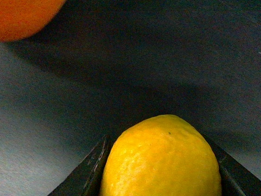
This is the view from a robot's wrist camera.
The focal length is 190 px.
Could you figure out which of the spot at pixel (x=106, y=10) and the orange seen at (x=21, y=7) is farther away? Answer in a sentence.
=> Of the spot at pixel (x=106, y=10) and the orange seen at (x=21, y=7), the one farther from the camera is the spot at pixel (x=106, y=10).
Assess if the spot at pixel (x=116, y=131) is at a larger distance from the camera than the lemon seen at (x=160, y=163). Yes or no?
=> Yes.
In terms of depth, which comes first from the camera: the spot at pixel (x=196, y=163) or the spot at pixel (x=142, y=62)? Answer in a sentence.
=> When the spot at pixel (x=196, y=163) and the spot at pixel (x=142, y=62) are compared by distance to the camera, the closer is the spot at pixel (x=196, y=163).
is the spot at pixel (x=26, y=61) closer than 22 centimeters to the camera
Yes or no?
=> Yes.
Camera distance of the spot at pixel (x=86, y=105)? Answer in a sentence.
=> The range from the camera to the spot at pixel (x=86, y=105) is 11.9 centimeters.
